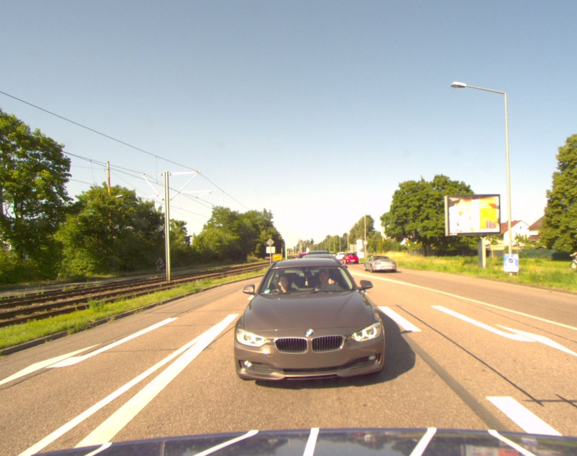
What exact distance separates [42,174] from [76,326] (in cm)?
2028

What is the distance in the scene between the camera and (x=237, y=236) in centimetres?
7268

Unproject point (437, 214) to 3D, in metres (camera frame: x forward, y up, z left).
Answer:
(55.19, 2.09, -24.75)

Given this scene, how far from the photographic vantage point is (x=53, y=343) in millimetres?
7474

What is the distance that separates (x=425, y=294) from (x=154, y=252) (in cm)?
3505

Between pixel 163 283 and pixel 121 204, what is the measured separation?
13.1 meters

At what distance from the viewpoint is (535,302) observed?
1065cm

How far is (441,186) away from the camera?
57.0 meters

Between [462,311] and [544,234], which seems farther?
[544,234]

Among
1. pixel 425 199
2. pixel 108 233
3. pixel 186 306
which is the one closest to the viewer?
pixel 186 306

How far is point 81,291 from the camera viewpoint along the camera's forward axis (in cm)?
1920

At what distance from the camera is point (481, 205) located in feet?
76.0

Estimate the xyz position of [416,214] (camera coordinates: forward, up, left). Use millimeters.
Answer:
(58461, 2171, -22443)

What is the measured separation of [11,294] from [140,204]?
19.0m

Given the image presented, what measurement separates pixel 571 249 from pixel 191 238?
48.4 meters

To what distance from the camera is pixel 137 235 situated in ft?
128

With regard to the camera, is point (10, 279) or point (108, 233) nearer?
point (10, 279)

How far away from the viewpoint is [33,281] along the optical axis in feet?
84.6

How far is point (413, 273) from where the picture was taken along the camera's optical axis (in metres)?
23.7

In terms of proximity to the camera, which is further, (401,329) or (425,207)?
(425,207)

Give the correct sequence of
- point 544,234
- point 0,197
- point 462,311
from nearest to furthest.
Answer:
point 462,311 < point 0,197 < point 544,234

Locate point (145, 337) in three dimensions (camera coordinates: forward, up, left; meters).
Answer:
(7.75, -2.43, 3.09)

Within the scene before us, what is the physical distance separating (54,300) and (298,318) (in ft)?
50.6
